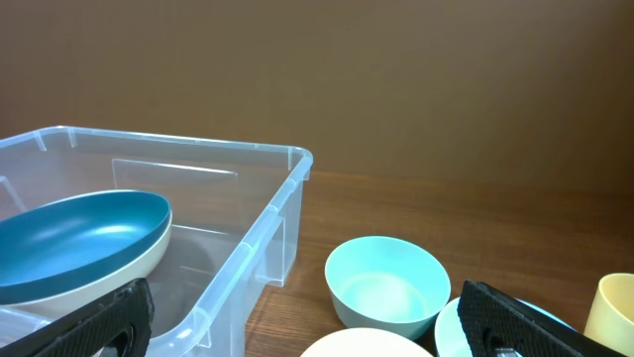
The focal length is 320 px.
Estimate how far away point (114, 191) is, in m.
0.42
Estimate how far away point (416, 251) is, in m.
0.35
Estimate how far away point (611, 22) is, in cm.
47.5
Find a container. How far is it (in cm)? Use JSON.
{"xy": [230, 182], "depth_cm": 40.6}
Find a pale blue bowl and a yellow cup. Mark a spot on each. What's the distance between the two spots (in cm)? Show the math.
Pale blue bowl: at (386, 277), depth ≈ 36.3 cm
Yellow cup: at (610, 318), depth ≈ 23.4 cm
Offset across the image ≈ 13.5 cm
Depth offset = 36.3 - 23.4 = 12.9 cm
Straight-line distance = √(offset across the image² + depth offset²) = √(13.5² + 12.9²) = 18.7 cm
